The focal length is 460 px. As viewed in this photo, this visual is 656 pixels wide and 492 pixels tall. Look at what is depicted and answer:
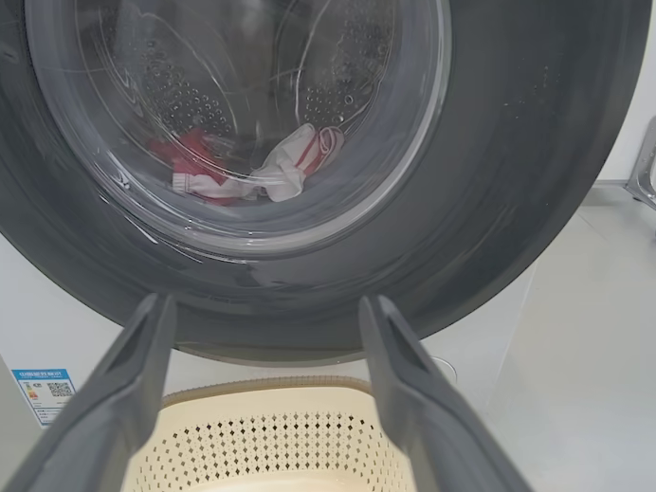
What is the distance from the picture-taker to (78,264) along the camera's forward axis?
14.71 inches

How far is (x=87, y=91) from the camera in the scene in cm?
35.8

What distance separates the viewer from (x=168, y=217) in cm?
39.7

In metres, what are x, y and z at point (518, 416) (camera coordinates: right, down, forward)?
(0.244, 0.221, 0.619)

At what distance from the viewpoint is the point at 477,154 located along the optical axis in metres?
0.34

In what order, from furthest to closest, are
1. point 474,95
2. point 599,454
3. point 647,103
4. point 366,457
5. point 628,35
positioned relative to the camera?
point 647,103
point 599,454
point 366,457
point 474,95
point 628,35

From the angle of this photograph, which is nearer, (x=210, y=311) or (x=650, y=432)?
(x=210, y=311)

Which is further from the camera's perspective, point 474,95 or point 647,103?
point 647,103

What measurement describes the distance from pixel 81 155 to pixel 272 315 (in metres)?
0.21

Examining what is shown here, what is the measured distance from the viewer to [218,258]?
0.40m

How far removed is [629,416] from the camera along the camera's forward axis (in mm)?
640

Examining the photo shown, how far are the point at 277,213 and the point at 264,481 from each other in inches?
11.57

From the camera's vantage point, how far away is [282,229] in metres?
0.40

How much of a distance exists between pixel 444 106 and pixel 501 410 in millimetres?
446

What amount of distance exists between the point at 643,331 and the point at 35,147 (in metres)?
0.88

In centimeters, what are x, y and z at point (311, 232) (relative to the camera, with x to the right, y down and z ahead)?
(-1.4, -1.2, 39.7)

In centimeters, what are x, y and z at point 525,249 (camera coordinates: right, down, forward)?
(12.5, 0.2, 31.0)

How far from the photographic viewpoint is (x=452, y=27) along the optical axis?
0.32 m

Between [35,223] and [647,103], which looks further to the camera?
[647,103]

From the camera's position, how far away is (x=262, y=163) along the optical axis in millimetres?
416

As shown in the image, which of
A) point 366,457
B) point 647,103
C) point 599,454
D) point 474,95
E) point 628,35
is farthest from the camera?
point 647,103

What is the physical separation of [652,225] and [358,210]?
0.96m

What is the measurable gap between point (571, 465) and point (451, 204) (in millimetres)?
415
